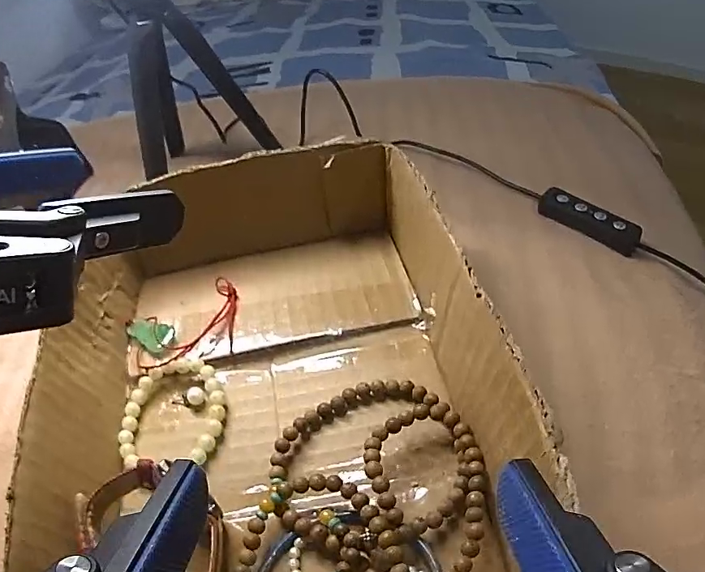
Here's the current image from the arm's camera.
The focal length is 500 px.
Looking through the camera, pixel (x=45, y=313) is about 0.098 m away.
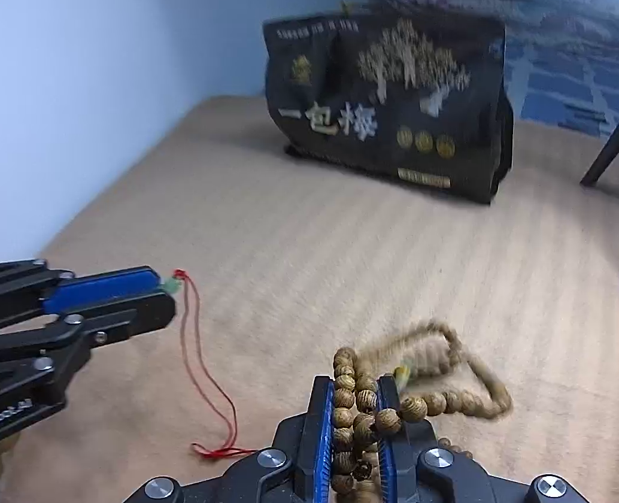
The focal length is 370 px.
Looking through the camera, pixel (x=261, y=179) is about 0.367 m away.
